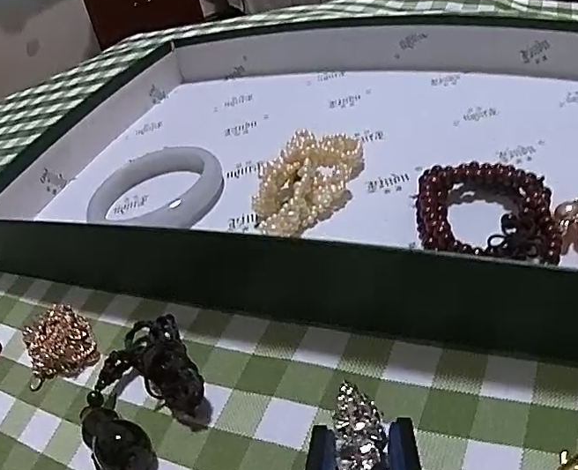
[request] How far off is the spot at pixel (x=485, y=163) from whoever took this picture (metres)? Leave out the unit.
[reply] 0.20
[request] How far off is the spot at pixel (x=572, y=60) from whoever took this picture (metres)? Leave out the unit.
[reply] 0.26
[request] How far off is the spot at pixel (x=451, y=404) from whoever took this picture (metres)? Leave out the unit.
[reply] 0.14
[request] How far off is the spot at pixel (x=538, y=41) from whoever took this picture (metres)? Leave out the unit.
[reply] 0.27
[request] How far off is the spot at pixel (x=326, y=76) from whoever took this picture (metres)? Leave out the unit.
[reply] 0.33
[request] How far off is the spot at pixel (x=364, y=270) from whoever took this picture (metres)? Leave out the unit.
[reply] 0.15
